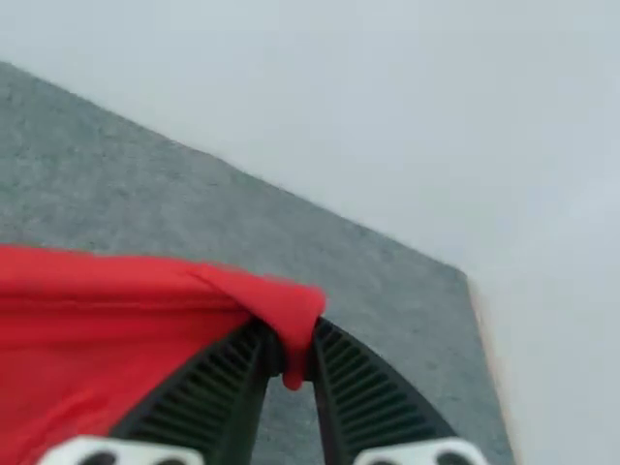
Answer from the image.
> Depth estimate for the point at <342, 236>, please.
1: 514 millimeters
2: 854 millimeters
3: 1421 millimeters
1
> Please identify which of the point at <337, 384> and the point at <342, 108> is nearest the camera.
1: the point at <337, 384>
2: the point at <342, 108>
1
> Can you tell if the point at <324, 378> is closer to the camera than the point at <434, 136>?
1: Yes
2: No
1
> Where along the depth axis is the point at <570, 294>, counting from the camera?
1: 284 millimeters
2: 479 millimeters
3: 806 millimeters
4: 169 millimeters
2
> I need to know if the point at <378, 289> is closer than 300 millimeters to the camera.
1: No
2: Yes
1
